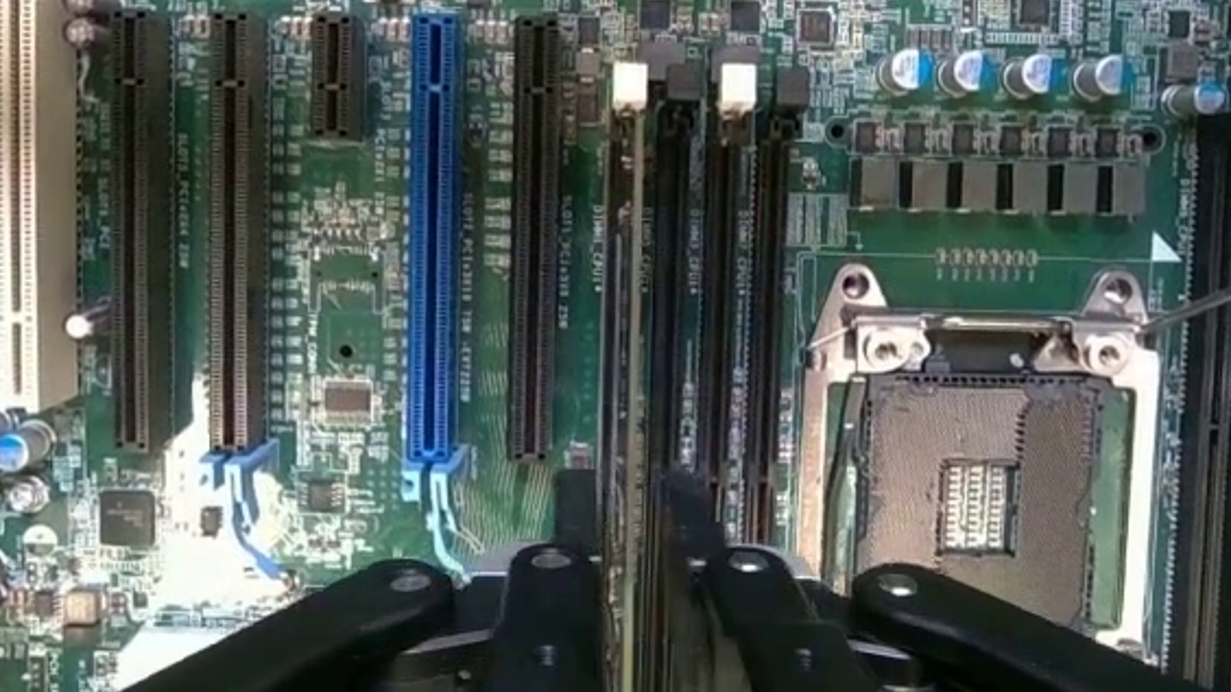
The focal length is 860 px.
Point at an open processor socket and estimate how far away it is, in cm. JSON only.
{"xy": [972, 468], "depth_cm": 18.2}
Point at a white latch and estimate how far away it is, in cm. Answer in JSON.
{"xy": [627, 92], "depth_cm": 16.3}
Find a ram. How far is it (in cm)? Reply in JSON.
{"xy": [636, 356], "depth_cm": 18.1}
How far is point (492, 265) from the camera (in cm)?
18.2
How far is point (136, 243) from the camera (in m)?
0.173
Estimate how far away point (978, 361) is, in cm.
18.2
